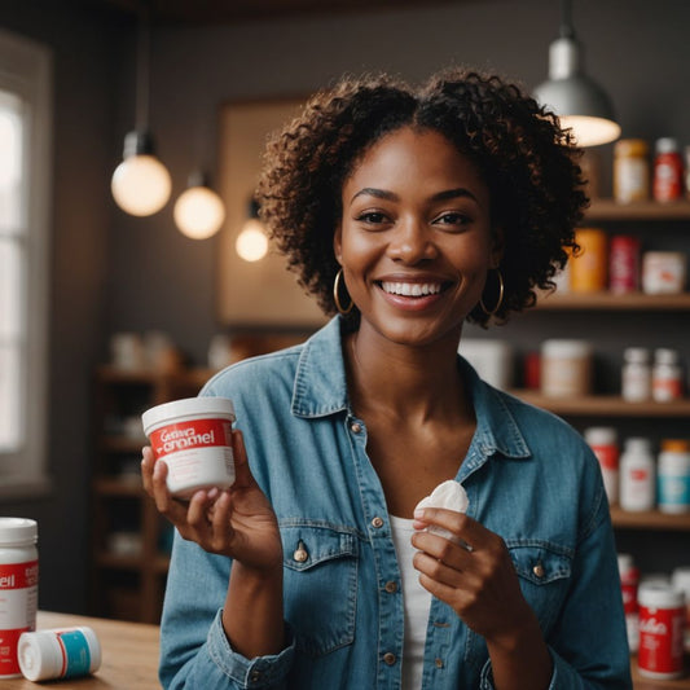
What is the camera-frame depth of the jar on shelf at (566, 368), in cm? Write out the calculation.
Edges: (566, 339), (566, 398)
Actual span parallel to the image plane ≈ 21.8 cm
Span in pixels = 398 − 339 = 59 px
Focal length ≈ 940 px
Depth = focal length × actual span / span in pixels = 940 × 21.8 / 59 = 347.3 cm
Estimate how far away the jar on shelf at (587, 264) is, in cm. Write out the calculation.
Edges: (587, 227), (587, 294)
Actual span parallel to the image plane ≈ 24.8 cm
Span in pixels = 294 − 227 = 67 px
Depth = focal length × actual span / span in pixels = 940 × 24.8 / 67 = 347.9 cm
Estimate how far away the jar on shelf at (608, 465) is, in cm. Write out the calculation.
Edges: (587, 428), (616, 503)
Actual span parallel to the image plane ≈ 28.2 cm
Span in pixels = √((616 − 587)² + (503 − 428)²) = 80 px
Depth = focal length × actual span / span in pixels = 940 × 28.2 / 80 = 331.4 cm
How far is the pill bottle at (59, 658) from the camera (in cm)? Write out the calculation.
Edges: (17, 658), (100, 650)
Actual span parallel to the image plane ≈ 12.5 cm
Span in pixels = √((100 − 17)² + (658 − 650)²) = 83 px
Depth = focal length × actual span / span in pixels = 940 × 12.5 / 83 = 141.6 cm
